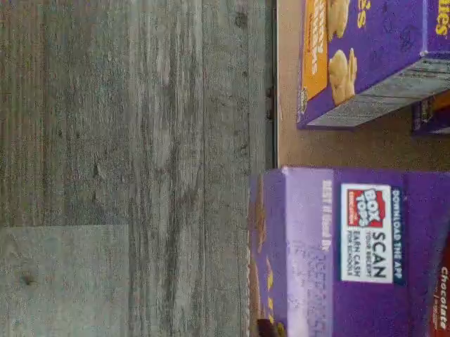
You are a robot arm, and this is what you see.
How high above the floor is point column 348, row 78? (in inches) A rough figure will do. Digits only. 8
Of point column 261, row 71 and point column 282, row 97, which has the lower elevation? point column 261, row 71
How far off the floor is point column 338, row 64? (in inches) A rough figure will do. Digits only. 7
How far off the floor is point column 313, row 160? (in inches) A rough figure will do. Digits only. 3
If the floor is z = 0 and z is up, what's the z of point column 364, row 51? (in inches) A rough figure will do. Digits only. 8
